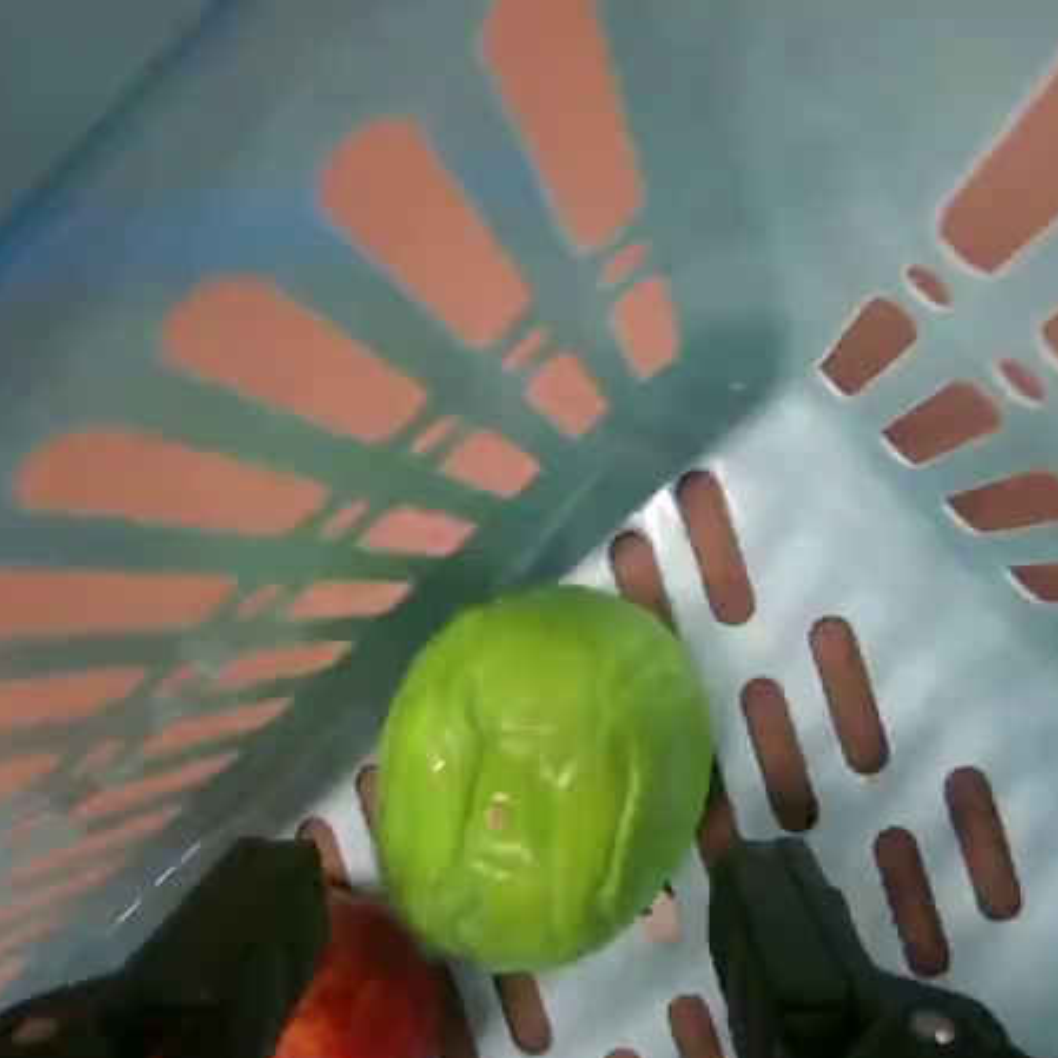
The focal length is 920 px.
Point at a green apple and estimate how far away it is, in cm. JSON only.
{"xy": [538, 781], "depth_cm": 15.5}
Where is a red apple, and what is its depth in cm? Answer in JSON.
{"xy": [356, 1026], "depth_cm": 18.4}
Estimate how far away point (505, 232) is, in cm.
10.3
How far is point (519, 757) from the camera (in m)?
0.156
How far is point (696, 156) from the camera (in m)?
0.113
